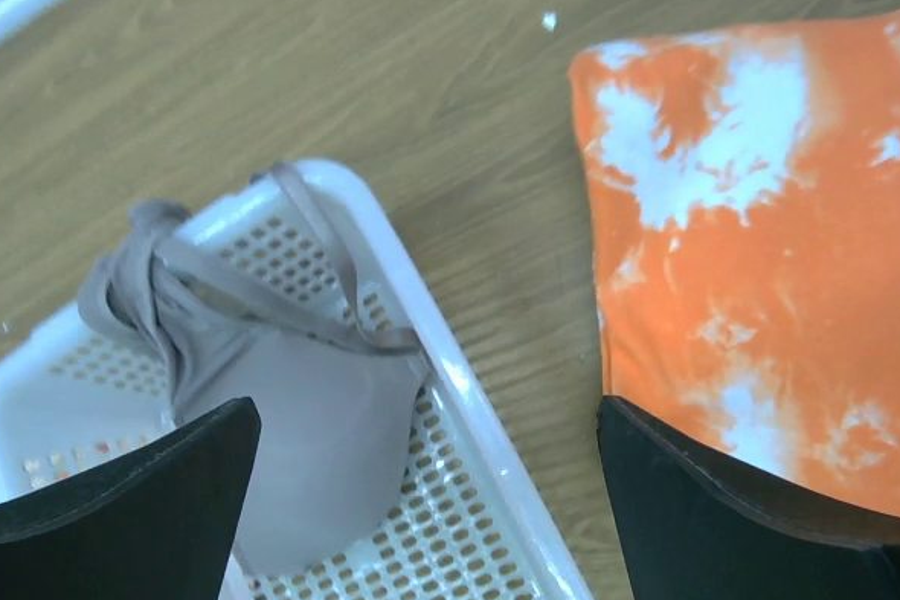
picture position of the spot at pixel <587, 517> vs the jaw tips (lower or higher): lower
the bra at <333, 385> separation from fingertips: 19.1 cm
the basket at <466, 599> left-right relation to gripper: right
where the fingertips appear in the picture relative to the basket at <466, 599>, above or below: above
